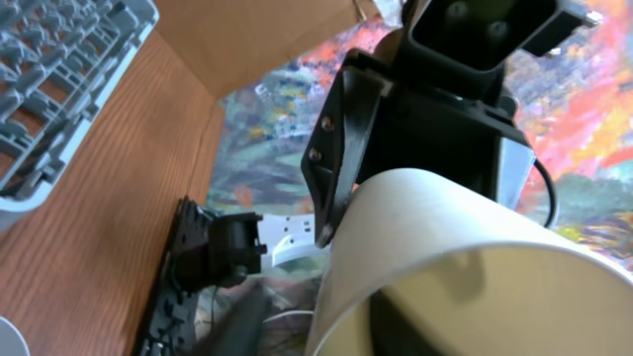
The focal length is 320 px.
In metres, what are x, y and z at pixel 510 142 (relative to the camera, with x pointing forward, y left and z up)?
(0.156, -0.095, 0.018)

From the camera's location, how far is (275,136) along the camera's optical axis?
0.98 meters

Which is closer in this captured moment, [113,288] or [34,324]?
[34,324]

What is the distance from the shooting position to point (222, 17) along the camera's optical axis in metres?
0.74

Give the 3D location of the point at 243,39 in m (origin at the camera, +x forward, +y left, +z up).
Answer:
(0.773, 0.179, 0.339)

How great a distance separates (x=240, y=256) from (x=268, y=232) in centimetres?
4.7

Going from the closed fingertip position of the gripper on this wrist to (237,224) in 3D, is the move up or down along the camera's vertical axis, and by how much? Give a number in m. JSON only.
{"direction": "down", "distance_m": 0.026}

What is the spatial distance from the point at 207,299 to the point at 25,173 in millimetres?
287

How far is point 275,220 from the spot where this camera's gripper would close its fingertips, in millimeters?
349

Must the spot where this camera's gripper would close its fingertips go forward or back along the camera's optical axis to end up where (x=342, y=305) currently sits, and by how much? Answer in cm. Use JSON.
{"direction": "back", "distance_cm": 2.5}

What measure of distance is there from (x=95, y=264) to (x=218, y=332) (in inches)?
16.57

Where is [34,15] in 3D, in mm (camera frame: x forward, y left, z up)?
(434, 387, 224)

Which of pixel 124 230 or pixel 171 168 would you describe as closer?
pixel 124 230

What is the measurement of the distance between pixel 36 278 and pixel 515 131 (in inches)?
17.57

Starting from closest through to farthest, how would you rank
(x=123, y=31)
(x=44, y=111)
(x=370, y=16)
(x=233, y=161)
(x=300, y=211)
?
(x=44, y=111)
(x=123, y=31)
(x=370, y=16)
(x=233, y=161)
(x=300, y=211)

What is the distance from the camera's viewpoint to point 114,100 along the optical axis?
21.00 inches

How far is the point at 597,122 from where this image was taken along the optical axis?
32.05 inches

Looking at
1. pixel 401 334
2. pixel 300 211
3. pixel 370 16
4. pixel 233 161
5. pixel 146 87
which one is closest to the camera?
pixel 401 334

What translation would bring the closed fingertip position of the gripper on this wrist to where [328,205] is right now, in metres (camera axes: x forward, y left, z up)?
(0.035, -0.005, 0.023)

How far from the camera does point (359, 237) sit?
9.3cm

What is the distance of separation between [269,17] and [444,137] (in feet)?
2.32

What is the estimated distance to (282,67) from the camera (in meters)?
0.85

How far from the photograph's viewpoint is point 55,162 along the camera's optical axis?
0.30m

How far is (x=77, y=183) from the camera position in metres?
0.41

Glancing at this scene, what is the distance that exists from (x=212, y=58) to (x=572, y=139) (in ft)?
3.14

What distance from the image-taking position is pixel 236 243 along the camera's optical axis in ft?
1.34

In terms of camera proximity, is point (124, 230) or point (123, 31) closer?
point (124, 230)
